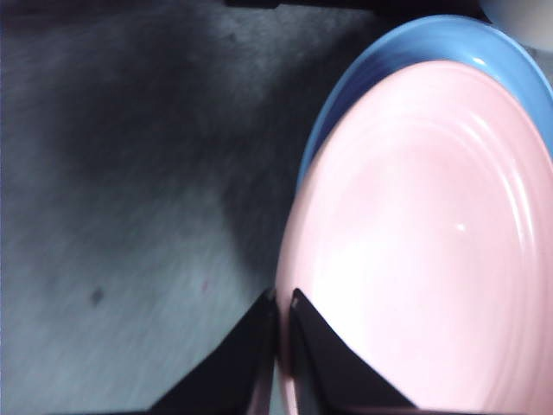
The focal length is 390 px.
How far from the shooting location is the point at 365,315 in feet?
0.55

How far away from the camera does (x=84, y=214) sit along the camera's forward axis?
0.15 m

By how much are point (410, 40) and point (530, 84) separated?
3.99 inches

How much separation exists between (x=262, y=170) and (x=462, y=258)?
118mm

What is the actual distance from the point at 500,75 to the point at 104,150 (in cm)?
22.0

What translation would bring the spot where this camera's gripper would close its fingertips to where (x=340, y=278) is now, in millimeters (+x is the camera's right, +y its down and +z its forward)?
(23, -1, 38)

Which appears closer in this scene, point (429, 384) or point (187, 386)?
point (187, 386)

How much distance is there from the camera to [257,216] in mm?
187

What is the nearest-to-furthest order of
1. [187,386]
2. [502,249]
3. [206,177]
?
[187,386] < [206,177] < [502,249]

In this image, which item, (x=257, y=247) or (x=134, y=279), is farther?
(x=257, y=247)

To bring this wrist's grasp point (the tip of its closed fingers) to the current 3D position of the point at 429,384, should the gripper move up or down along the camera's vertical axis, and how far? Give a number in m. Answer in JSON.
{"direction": "down", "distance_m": 0.054}

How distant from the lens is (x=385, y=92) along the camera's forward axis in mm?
163

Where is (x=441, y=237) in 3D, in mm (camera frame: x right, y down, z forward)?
(80, 15, 200)

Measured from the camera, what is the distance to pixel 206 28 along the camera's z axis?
0.17 m

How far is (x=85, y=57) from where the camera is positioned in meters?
0.15

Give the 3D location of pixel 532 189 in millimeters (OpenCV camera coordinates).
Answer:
(144, -10, 227)

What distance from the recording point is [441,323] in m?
0.20

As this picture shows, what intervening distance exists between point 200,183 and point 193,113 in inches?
1.20

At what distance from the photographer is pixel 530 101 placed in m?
0.24

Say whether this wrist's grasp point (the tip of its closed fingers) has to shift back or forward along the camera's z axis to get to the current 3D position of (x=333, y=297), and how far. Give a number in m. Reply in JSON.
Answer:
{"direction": "forward", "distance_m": 0.035}

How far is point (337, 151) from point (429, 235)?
0.259 feet

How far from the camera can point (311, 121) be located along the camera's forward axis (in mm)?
197

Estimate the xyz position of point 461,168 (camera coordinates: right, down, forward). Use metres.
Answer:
(0.093, -0.021, 0.206)

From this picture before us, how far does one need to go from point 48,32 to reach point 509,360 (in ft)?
0.90

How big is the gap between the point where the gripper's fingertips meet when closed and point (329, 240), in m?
0.04

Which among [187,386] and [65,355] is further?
[65,355]

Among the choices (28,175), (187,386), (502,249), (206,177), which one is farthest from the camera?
(502,249)
